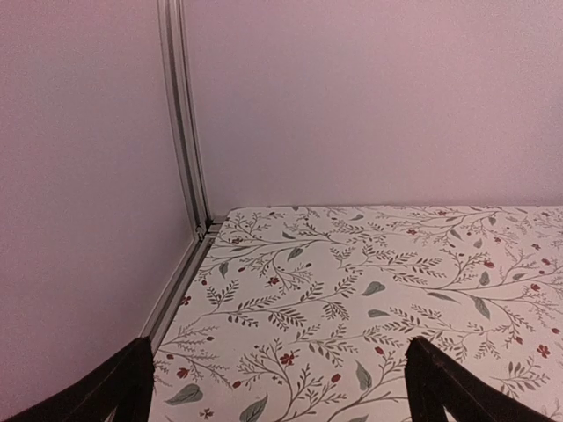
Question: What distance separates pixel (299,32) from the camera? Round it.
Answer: I'd estimate 0.40m.

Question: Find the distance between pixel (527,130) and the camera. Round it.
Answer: 0.41m, roughly.

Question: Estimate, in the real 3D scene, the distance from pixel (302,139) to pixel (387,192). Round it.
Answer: ~0.17m

